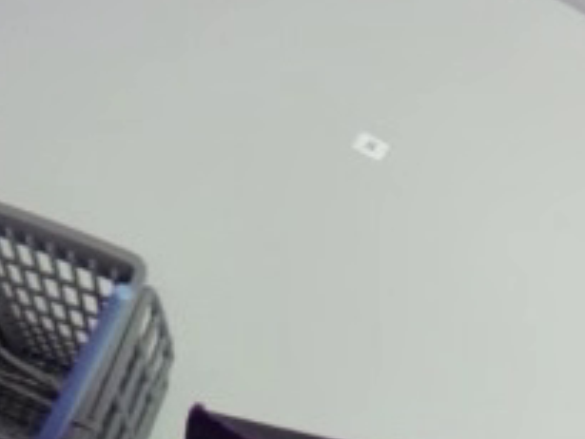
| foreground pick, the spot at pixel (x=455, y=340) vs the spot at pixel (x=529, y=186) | the spot at pixel (x=455, y=340) |
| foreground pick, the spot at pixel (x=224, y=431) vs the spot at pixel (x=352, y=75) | the spot at pixel (x=224, y=431) |
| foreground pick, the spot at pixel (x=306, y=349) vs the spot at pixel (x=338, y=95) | the spot at pixel (x=306, y=349) |
